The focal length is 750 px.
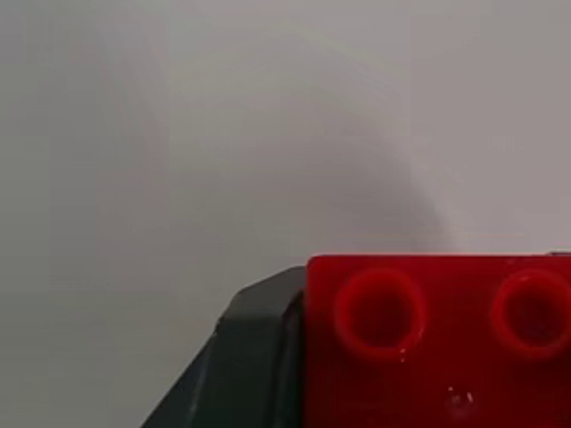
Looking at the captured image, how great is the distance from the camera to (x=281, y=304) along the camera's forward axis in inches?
3.03

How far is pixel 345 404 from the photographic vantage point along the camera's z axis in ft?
0.24

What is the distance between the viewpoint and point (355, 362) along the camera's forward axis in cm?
7.6

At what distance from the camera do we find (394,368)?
0.245ft

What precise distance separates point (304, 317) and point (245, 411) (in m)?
0.02

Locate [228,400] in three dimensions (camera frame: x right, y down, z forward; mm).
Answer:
(-5, 16, 65)

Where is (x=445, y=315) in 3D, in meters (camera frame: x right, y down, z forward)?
(0.017, 0.010, 0.075)

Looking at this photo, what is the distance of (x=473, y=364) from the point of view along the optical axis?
74 millimetres

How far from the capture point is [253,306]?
0.254ft

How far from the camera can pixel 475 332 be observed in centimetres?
7.4

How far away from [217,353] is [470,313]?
2.6 cm

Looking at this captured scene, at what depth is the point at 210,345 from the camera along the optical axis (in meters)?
0.07

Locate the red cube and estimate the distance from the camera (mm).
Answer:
(458, 413), 72 mm
